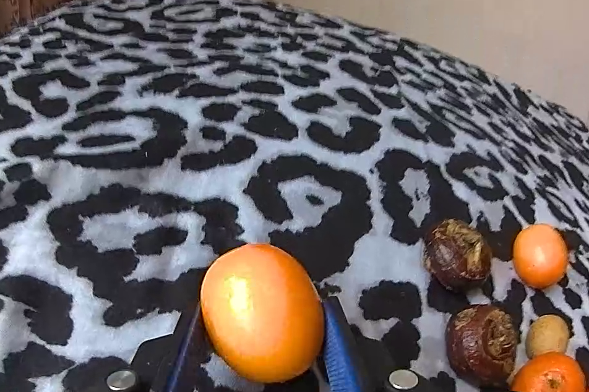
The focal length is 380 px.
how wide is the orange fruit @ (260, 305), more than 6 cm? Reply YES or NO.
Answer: NO
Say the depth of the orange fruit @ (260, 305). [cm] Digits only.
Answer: 10.2
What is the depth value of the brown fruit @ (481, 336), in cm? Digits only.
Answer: 14.2
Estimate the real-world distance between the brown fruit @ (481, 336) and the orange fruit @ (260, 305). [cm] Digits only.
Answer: 10.9
